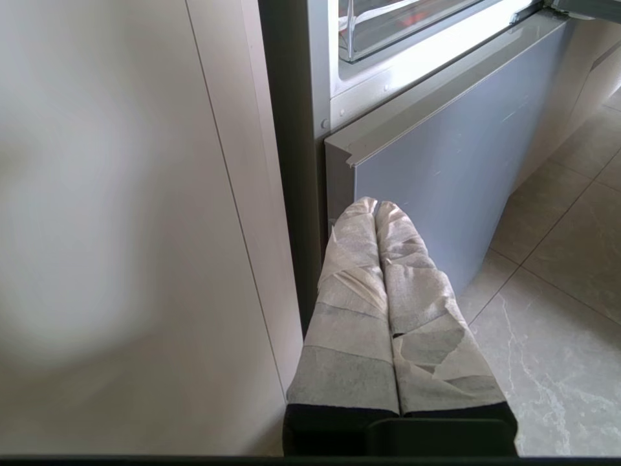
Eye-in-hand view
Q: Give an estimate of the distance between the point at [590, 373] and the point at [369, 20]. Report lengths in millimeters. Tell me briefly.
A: Close to 1080 mm.
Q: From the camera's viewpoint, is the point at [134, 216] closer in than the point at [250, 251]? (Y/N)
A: Y.
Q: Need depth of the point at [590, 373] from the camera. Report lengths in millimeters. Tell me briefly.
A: About 1065 mm from the camera.
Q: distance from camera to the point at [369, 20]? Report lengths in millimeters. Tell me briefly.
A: 518 mm, roughly.
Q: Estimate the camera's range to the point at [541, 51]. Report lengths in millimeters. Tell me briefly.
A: About 668 mm from the camera.
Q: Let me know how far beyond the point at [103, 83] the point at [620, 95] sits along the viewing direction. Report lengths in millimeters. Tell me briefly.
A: Just about 1704 mm.
